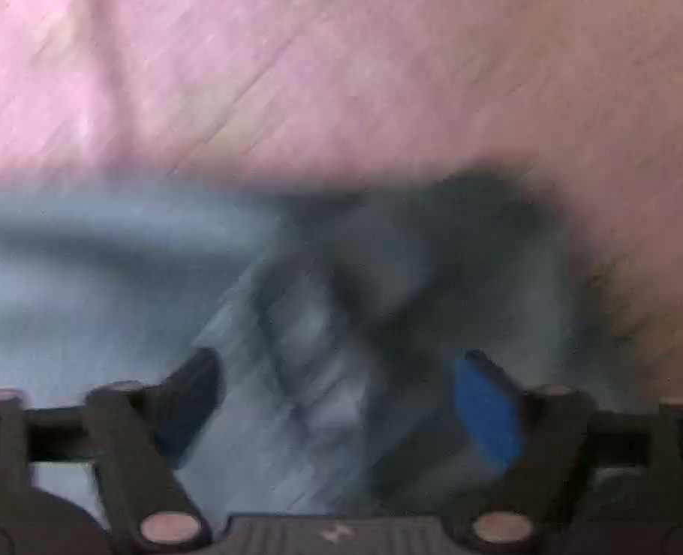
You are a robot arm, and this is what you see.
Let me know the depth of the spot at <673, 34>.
approximately 42.5 cm
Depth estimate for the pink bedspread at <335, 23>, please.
approximately 35.5 cm
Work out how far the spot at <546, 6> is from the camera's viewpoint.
approximately 40.4 cm
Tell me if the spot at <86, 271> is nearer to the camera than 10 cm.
no
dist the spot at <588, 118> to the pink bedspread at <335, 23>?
approximately 18.9 cm
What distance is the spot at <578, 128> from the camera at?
approximately 35.2 cm
